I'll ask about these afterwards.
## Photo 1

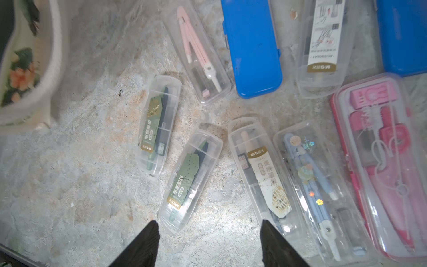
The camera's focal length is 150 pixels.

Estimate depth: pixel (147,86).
23.6cm or so.
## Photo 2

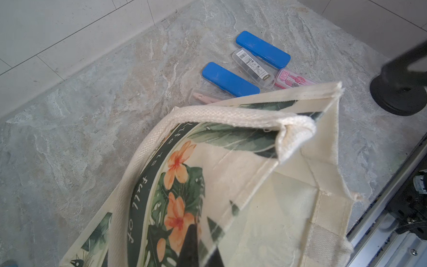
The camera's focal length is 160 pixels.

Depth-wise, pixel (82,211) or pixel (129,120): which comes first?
It's pixel (82,211).
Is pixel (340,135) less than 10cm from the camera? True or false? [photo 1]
false
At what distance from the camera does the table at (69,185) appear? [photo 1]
It's 28.8cm away.
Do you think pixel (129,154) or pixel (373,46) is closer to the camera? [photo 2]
Pixel (129,154) is in front.
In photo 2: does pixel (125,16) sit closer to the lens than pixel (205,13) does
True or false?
true
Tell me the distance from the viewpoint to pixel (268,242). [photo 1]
I'd estimate 7.9cm.
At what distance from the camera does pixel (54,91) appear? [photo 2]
41.4cm from the camera.
